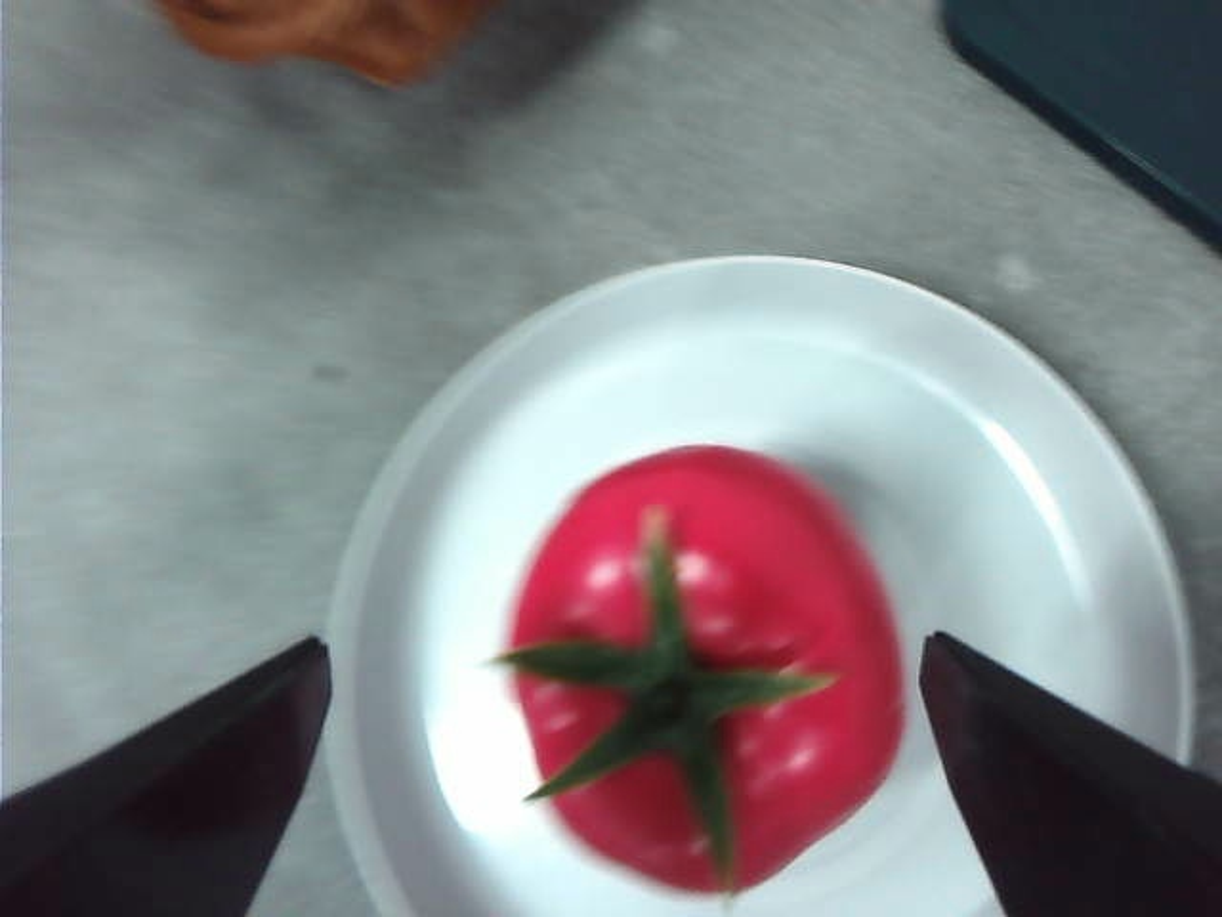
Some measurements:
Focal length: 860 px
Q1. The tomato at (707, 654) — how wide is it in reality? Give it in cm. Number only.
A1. 6.9

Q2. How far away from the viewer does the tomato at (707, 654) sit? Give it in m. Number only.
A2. 0.148

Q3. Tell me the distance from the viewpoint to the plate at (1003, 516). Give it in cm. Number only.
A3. 19.5

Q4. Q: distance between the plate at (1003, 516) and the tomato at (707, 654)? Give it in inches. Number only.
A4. 3.4

